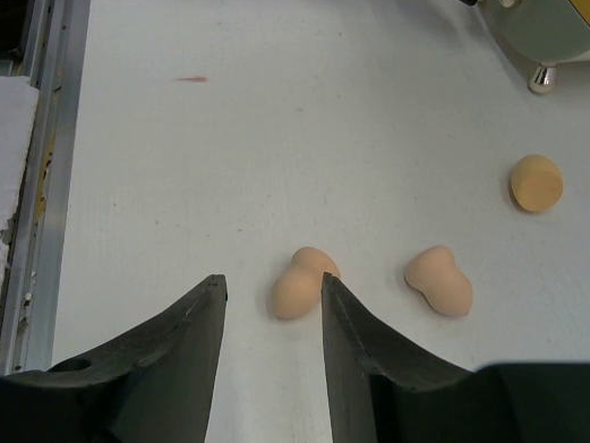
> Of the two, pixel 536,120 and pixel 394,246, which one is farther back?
pixel 536,120
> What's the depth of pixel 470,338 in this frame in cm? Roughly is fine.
34
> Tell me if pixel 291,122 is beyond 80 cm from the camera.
No.
